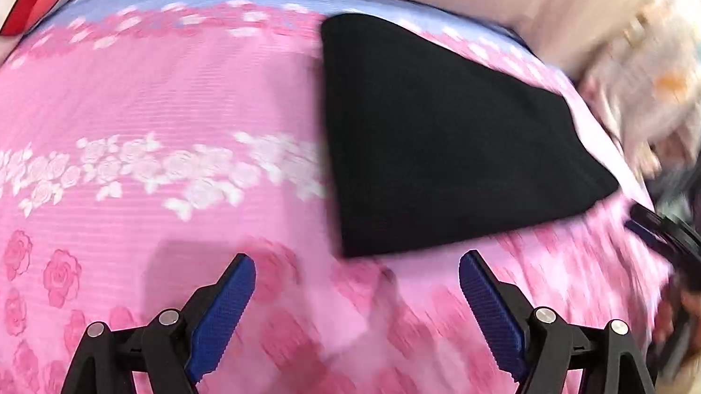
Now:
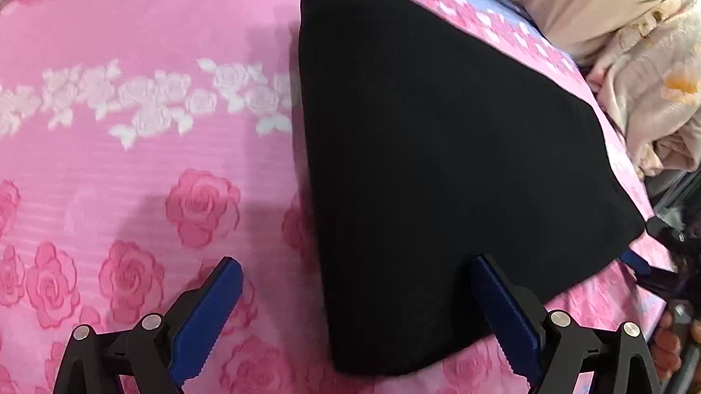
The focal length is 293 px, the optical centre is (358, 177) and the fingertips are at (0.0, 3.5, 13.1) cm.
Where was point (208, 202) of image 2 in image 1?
[265, 261]
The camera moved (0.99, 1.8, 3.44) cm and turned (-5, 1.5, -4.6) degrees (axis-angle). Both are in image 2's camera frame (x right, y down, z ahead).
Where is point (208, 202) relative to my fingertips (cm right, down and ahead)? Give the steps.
Match in image 1: (265, 261)
Lens distortion: too large to triangulate
Estimated depth ≈ 11.6 cm
Right of the camera ≈ -6.6 cm
Down from the camera ≈ 1.1 cm
Offset = (right, down, depth) - fingertips = (-6.6, 1.1, 11.6) - (0.0, 3.5, 13.1) = (-6.6, -2.4, -1.5) cm
If I closed now, would that point be between the fingertips? no
